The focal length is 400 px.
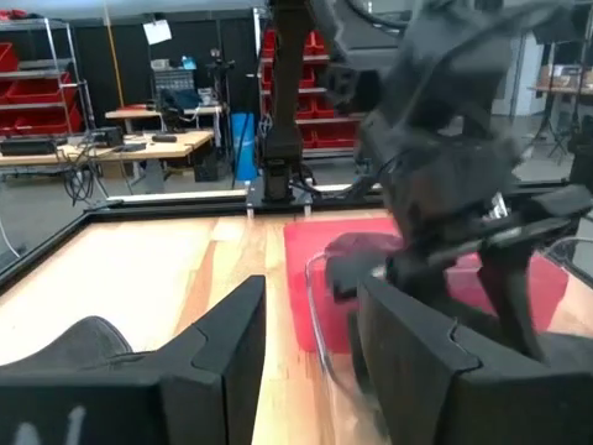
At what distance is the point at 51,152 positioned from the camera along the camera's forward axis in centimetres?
210.0

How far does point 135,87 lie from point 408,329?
15.267 ft

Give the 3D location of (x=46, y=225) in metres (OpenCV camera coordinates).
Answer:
(-2.014, 0.025, 3.102)

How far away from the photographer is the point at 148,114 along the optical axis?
3942 mm

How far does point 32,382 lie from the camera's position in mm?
33

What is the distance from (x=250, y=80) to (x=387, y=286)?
14.199 ft

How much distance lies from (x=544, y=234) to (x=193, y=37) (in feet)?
14.183

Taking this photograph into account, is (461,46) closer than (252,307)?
No

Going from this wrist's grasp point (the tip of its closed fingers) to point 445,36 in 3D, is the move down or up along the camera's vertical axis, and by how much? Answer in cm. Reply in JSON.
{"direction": "up", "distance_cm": 13.7}

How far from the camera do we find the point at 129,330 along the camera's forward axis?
431mm

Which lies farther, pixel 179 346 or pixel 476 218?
pixel 476 218

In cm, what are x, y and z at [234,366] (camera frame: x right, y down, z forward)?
(-1.0, 2.4, 6.5)

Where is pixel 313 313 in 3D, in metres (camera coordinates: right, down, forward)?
(0.015, 0.084, 0.372)

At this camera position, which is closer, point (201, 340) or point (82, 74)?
point (201, 340)

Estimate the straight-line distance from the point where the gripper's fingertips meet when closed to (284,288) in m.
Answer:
0.408

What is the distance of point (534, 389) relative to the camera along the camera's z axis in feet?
0.143

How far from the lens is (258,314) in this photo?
3.37 inches

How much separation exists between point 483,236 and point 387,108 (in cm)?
11.5

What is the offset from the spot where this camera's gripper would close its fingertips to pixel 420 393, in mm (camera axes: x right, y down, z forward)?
(17, 10, -40)

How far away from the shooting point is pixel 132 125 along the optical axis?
13.207 feet

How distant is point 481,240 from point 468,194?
39mm

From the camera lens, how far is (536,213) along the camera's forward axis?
0.276m

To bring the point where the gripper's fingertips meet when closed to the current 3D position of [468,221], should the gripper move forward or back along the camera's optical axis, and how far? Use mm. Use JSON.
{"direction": "forward", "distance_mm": 160}

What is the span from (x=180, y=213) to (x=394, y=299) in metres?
0.749

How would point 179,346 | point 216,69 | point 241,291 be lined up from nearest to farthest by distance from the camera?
1. point 179,346
2. point 241,291
3. point 216,69

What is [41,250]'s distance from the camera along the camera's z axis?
62.1 cm

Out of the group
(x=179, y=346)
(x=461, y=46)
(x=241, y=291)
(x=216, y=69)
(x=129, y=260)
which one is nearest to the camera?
(x=179, y=346)
